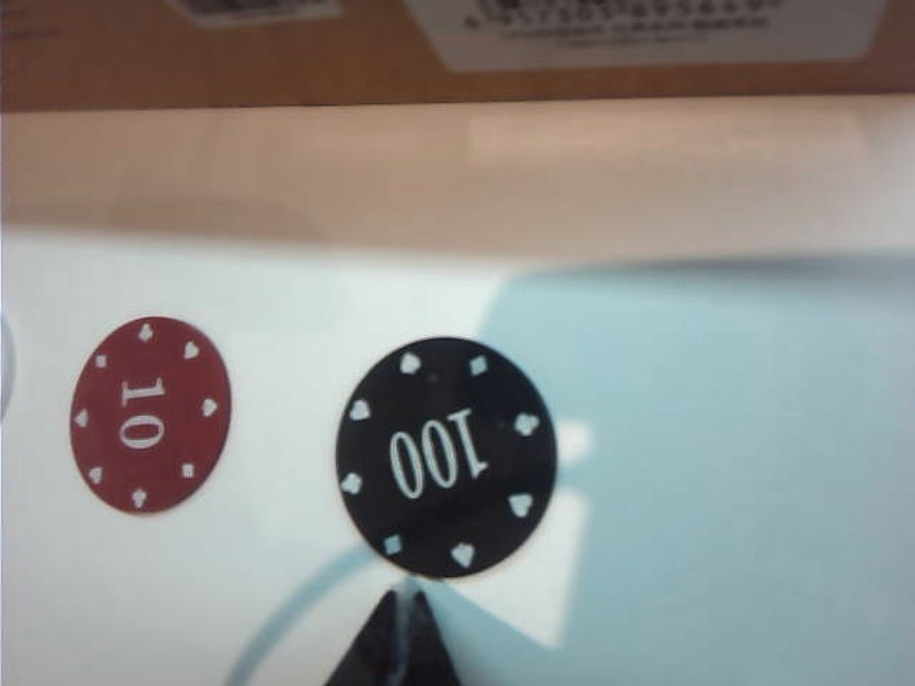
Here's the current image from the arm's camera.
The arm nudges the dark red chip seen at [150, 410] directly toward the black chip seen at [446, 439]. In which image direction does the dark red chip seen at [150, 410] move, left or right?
right
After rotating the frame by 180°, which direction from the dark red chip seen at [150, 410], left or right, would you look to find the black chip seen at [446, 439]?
left
